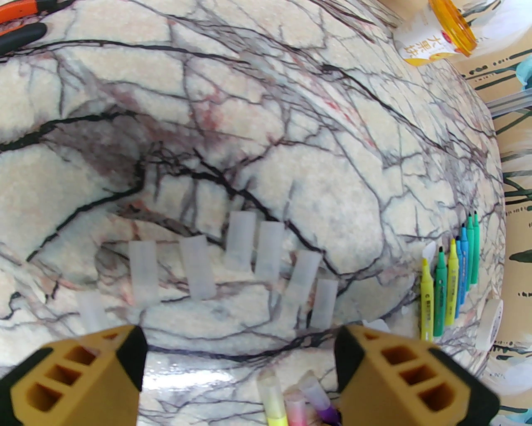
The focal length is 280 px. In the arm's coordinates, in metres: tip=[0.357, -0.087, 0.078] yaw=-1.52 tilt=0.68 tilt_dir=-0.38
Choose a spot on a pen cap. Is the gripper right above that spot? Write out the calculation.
Pen cap: at (309, 385)
Going straight down, the gripper lands at: (189, 297)
Error right in the image: about 0.089 m
Error up in the image: about -0.084 m
Image right, in the arm's axes = (cos(yaw), sin(yaw)) = (cos(-1.52), sin(-1.52)) = (0.051, -0.999)
Image up, in the arm's axes = (-sin(yaw), cos(yaw)) = (0.999, 0.051)
Move = error right * image right + error up * image up = 0.089 * (0.051, -0.999) + (-0.084) * (0.999, 0.051) = (-0.079, -0.093) m
Goal = tip + move = (0.357, -0.087) + (-0.079, -0.093) = (0.278, -0.180) m
Length of the move = sqrt((-0.079)^2 + (-0.093)^2) = 0.122 m
Lined up (within 0.02 m)? 0.122 >= 0.02, so no
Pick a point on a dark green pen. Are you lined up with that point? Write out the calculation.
Dark green pen: at (475, 222)
Going straight down, the gripper lands at: (189, 297)
Error right in the image: about 0.428 m
Error up in the image: about 0.044 m
Image right, in the arm's axes = (cos(yaw), sin(yaw)) = (cos(-1.52), sin(-1.52)) = (0.051, -0.999)
Image up, in the arm's axes = (-sin(yaw), cos(yaw)) = (0.999, 0.051)
Move = error right * image right + error up * image up = 0.428 * (0.051, -0.999) + 0.044 * (0.999, 0.051) = (0.066, -0.425) m
Goal = tip + move = (0.357, -0.087) + (0.066, -0.425) = (0.423, -0.512) m
Length of the move = sqrt(0.066^2 + (-0.425)^2) = 0.430 m
Lined up (within 0.02 m)? 0.430 >= 0.02, so no
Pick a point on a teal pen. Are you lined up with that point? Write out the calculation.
Teal pen: at (440, 292)
Going straight down, the gripper lands at: (189, 297)
Error right in the image: about 0.283 m
Error up in the image: about -0.037 m
Image right, in the arm's axes = (cos(yaw), sin(yaw)) = (cos(-1.52), sin(-1.52)) = (0.051, -0.999)
Image up, in the arm's axes = (-sin(yaw), cos(yaw)) = (0.999, 0.051)
Move = error right * image right + error up * image up = 0.283 * (0.051, -0.999) + (-0.037) * (0.999, 0.051) = (-0.023, -0.285) m
Goal = tip + move = (0.357, -0.087) + (-0.023, -0.285) = (0.334, -0.372) m
Length of the move = sqrt((-0.023)^2 + (-0.285)^2) = 0.286 m
Lined up (within 0.02 m)? 0.286 >= 0.02, so no
